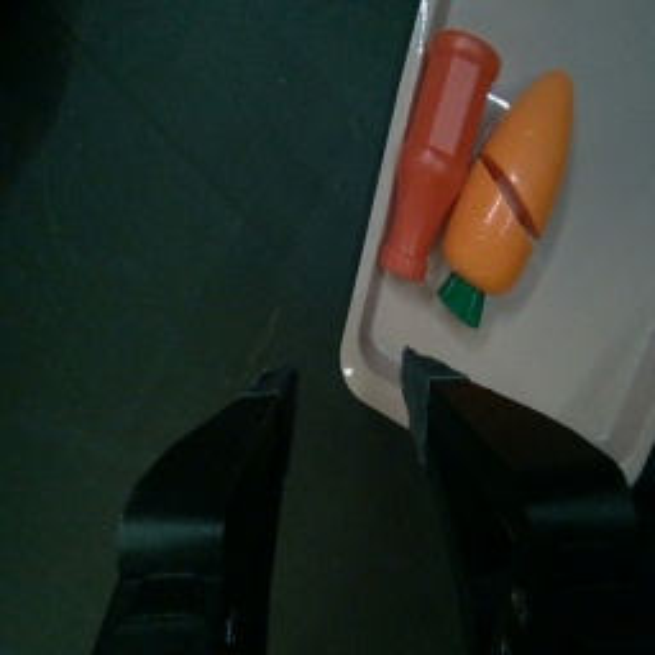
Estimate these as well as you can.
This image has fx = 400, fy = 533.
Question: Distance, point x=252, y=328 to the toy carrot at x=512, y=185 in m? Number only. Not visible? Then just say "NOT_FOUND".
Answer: 0.132

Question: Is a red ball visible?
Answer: No

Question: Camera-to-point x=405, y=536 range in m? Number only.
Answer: 0.213

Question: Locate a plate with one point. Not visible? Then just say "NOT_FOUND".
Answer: x=551, y=359

